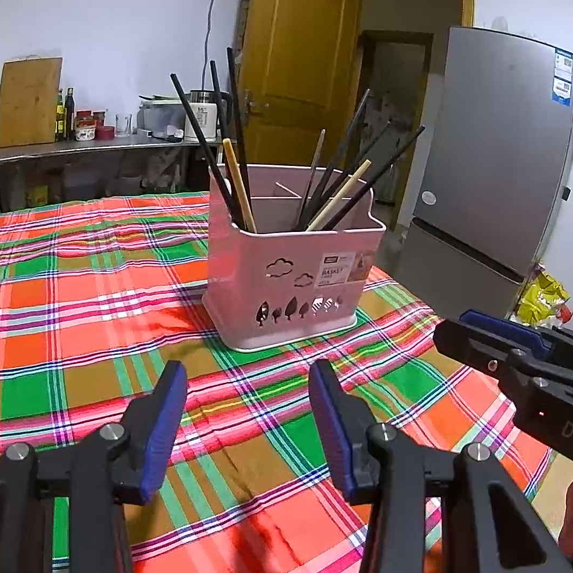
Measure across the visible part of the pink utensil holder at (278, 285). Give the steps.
True size ≈ 17.2 cm
Opposite edges: (289, 342), (300, 166)
Apparent size = √((300 - 289)² + (342 - 166)²) = 176 px
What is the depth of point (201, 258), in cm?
41.5
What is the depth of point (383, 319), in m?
0.34
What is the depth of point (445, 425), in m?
0.21
